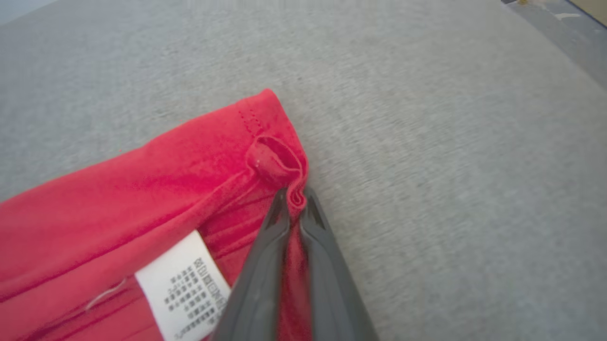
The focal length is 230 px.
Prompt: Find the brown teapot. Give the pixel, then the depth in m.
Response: I'd need a view that shows the brown teapot, and this one doesn't.

Prompt: What's the camera's distance to the spot at column 252, row 94 (m)? Round it. Answer in a sentence.
Response: The depth of the spot at column 252, row 94 is 0.12 metres.

